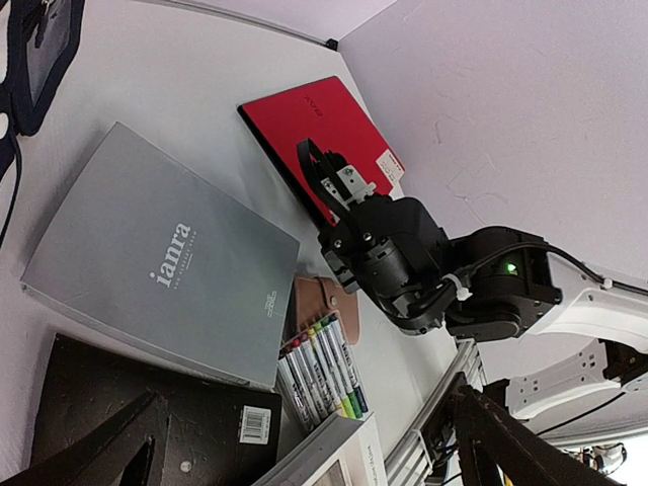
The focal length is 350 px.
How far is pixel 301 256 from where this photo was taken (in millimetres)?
421

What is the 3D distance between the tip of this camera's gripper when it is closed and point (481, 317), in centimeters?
17.4

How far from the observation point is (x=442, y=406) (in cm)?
52.1

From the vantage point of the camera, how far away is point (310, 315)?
1.234 feet

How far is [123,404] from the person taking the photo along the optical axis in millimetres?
210

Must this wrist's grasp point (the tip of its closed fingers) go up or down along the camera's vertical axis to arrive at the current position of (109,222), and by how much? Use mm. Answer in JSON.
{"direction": "up", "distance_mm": 63}

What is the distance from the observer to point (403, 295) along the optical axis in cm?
24.6

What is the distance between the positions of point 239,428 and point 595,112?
0.705m

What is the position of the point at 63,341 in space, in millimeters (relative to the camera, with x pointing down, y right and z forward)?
(76, -183, 196)

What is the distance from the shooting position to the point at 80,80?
265 mm

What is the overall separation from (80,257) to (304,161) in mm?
204

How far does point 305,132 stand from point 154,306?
0.343m

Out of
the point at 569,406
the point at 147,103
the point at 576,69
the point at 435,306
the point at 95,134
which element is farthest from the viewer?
the point at 569,406

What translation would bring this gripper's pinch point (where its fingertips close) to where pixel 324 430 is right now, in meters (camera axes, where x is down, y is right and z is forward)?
(0.143, 0.009, 0.216)

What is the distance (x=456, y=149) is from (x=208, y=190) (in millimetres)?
512

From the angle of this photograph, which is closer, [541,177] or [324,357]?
[324,357]

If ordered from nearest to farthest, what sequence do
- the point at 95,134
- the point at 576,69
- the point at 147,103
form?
the point at 95,134 < the point at 147,103 < the point at 576,69

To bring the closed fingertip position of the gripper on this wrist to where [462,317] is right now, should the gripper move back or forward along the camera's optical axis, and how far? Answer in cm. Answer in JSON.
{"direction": "forward", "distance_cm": 13.6}

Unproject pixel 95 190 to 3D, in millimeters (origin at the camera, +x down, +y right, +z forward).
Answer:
(-35, -166, 223)

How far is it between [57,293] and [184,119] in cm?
24.0

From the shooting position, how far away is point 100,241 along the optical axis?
21.7cm

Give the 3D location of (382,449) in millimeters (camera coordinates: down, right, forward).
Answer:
(296, 93, 413)

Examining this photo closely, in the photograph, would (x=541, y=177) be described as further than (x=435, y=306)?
Yes

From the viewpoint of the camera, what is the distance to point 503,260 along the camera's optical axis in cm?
22.8

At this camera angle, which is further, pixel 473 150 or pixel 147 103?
pixel 473 150

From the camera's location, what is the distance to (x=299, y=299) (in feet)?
1.226

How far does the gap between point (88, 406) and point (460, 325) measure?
27.9 centimetres
